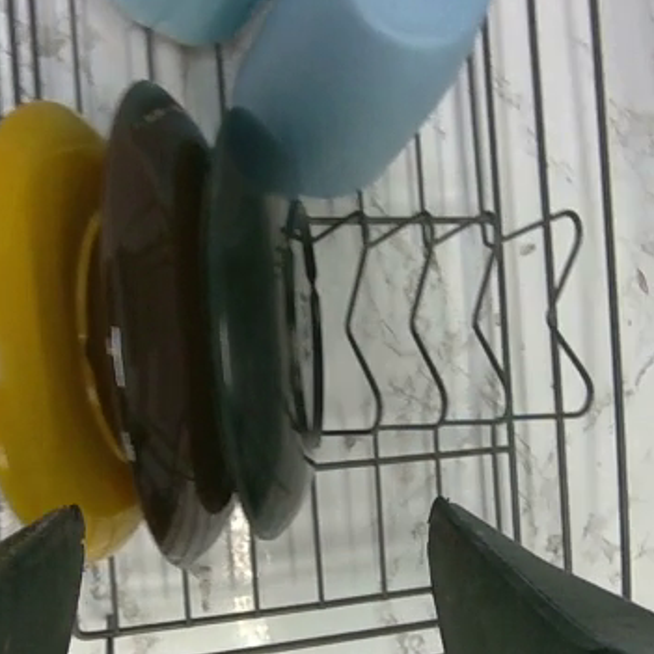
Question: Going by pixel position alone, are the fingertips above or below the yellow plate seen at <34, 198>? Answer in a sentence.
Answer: The fingertips appear below the yellow plate seen at <34, 198> in the image.

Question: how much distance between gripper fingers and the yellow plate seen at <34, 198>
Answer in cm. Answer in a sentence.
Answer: The separation between the fingertips and the yellow plate seen at <34, 198> measures 10.7 centimetres.

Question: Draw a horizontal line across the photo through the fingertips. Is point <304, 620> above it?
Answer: No.

